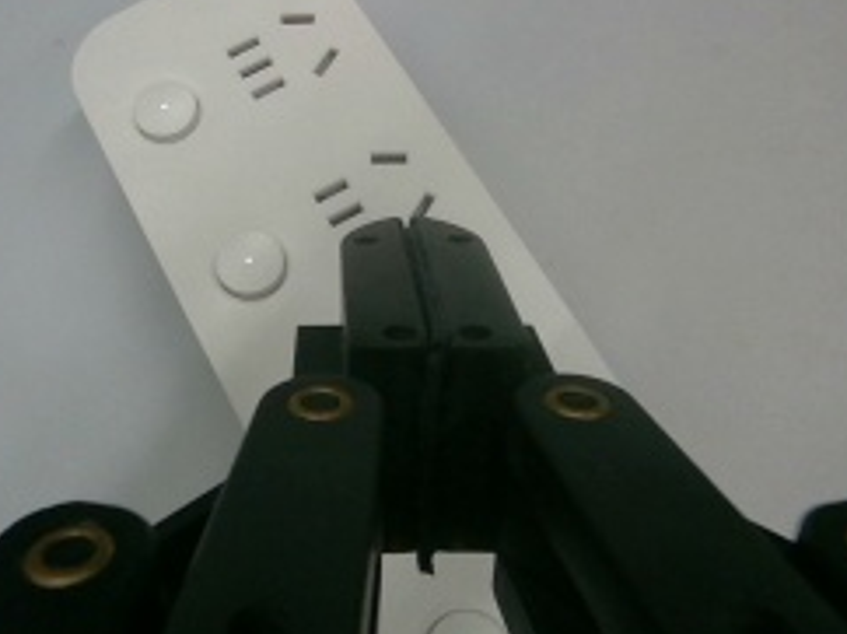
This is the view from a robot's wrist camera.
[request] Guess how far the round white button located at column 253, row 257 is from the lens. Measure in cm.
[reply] 15 centimeters
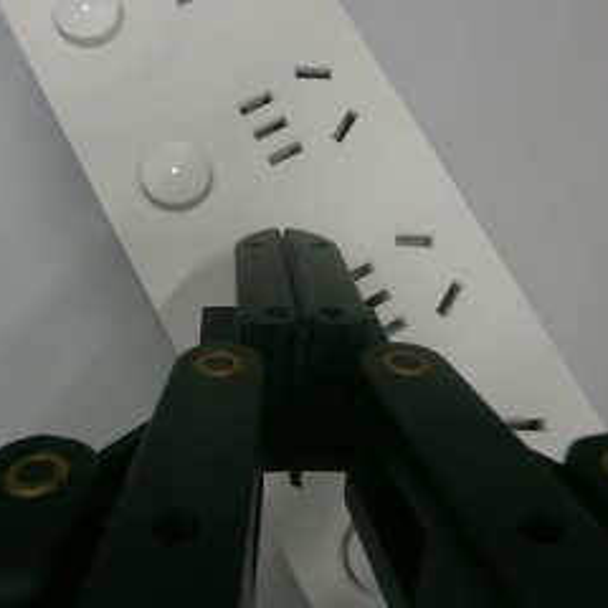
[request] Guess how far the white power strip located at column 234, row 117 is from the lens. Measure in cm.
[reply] 12 centimeters
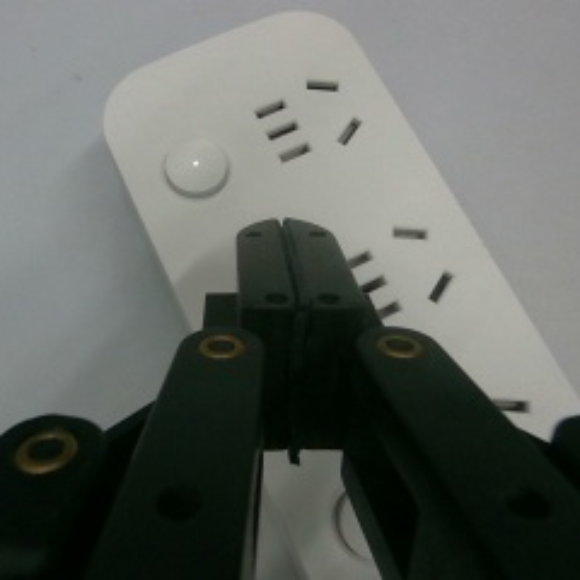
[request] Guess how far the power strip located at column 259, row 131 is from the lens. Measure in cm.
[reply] 12 centimeters
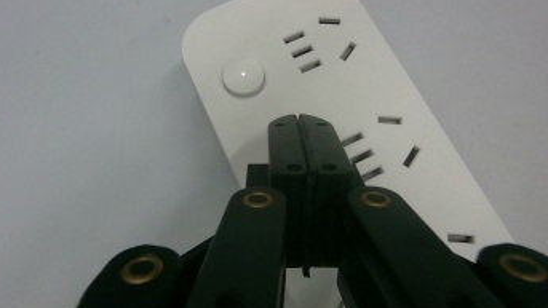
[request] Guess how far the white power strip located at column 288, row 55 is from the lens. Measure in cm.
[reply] 12 centimeters
